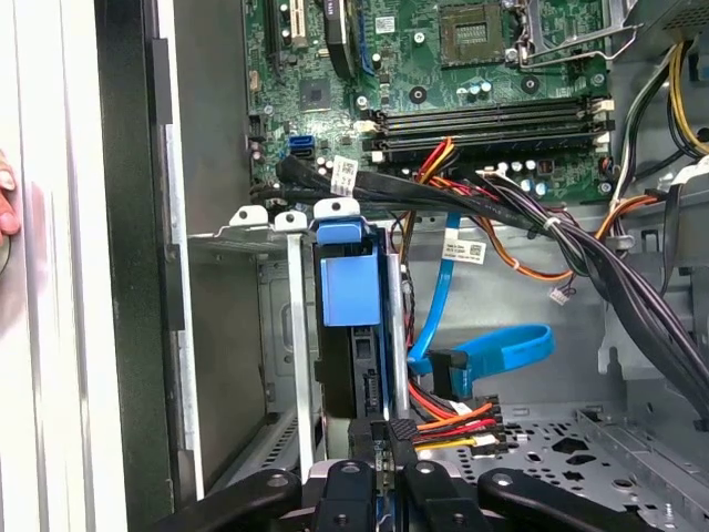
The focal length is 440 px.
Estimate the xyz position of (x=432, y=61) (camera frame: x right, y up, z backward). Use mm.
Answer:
(55, 143, -300)

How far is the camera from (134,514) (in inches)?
6.17

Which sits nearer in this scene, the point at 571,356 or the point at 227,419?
the point at 227,419

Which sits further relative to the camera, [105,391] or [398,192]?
[105,391]

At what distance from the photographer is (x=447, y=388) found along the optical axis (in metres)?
0.20

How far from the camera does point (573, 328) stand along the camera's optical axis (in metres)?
0.31

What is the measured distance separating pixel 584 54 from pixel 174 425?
315mm

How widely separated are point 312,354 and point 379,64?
21.4 cm

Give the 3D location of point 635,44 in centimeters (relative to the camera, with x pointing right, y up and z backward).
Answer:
(17.8, 14.2, -27.3)

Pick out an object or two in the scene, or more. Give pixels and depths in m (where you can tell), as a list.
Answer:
- blue flat cable (499, 347)
- disk (349, 283): 0.166 m

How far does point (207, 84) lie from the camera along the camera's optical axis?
0.780ft

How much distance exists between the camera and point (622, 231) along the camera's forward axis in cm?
26.7

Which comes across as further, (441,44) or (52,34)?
(52,34)

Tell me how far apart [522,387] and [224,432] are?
20.6cm

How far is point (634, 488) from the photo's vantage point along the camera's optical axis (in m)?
0.21

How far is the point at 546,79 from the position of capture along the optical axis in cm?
29.2

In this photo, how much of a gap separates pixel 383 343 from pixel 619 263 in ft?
0.44

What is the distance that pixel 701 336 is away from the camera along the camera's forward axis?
26.9cm
